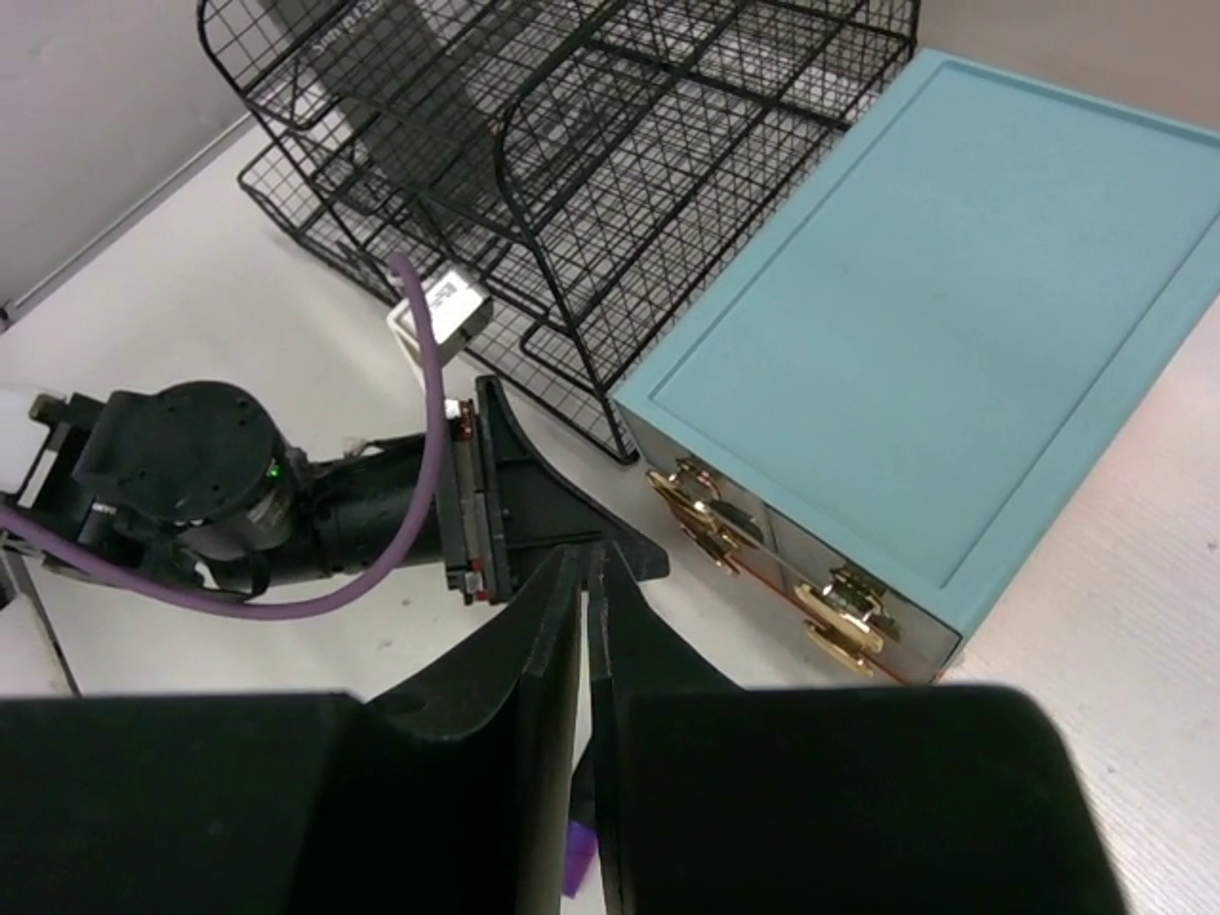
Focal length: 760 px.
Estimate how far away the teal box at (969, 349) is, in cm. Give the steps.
Physical size ≈ 16.2 cm
Opposite edges: (787, 203), (1098, 453)
Apparent size = √((1098 - 787)² + (453 - 203)²) = 399 px
Distance = focal length × physical size / apparent size = 760 × 16.2 / 399 = 30.9 cm
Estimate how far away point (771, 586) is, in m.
0.406
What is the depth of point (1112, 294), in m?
0.279
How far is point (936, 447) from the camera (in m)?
0.272
